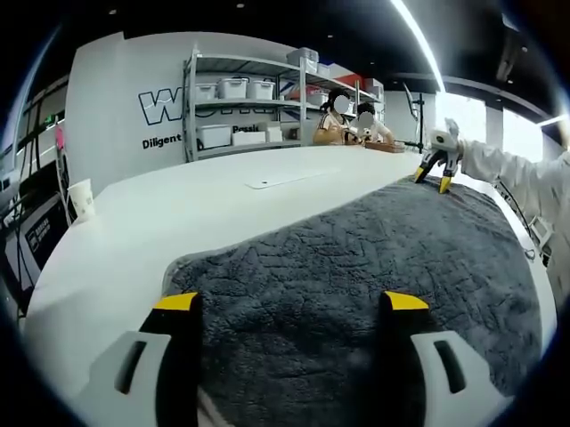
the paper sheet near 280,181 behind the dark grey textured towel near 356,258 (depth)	235 millimeters.
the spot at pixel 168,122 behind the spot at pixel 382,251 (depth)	1669 millimeters.
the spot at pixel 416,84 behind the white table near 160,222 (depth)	3503 millimeters.
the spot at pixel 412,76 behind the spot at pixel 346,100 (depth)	1844 millimeters.
